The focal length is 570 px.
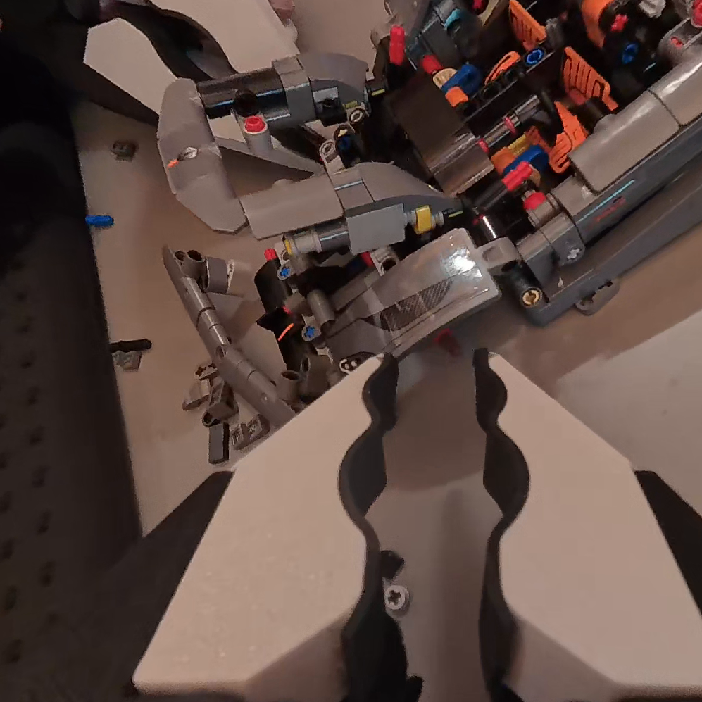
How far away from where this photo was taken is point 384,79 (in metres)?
0.206

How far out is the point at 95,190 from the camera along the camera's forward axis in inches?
14.39

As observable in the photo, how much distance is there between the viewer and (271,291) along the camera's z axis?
0.816 feet

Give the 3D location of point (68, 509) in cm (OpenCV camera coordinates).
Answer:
(-11.1, 6.7, 24.5)

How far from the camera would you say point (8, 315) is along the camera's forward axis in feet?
1.051

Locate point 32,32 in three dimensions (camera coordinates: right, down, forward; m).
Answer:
(-0.119, -0.120, 0.257)

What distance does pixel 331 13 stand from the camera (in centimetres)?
30.8

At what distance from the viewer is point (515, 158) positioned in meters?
0.169

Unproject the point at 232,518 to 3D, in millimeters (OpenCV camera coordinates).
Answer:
(-17, 25, 86)

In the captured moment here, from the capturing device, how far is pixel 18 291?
0.324 metres

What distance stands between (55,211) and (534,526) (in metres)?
0.337

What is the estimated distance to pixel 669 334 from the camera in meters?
0.160

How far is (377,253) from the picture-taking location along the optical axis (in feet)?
0.563

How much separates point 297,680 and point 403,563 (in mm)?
122
